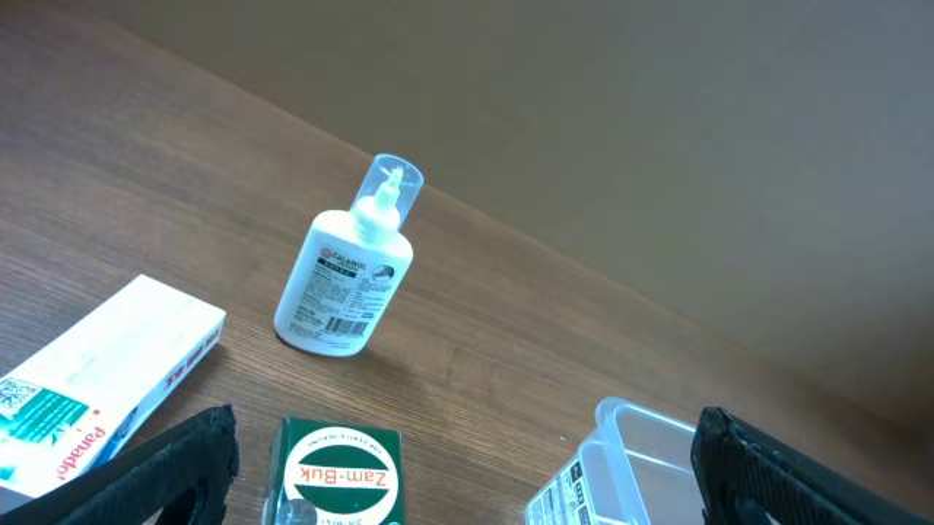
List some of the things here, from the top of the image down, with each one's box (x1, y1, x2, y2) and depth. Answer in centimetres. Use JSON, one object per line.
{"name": "white plastic bottle", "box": [274, 153, 423, 356], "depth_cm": 27.4}
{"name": "green Zam-Buk box", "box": [263, 417, 406, 525], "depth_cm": 23.1}

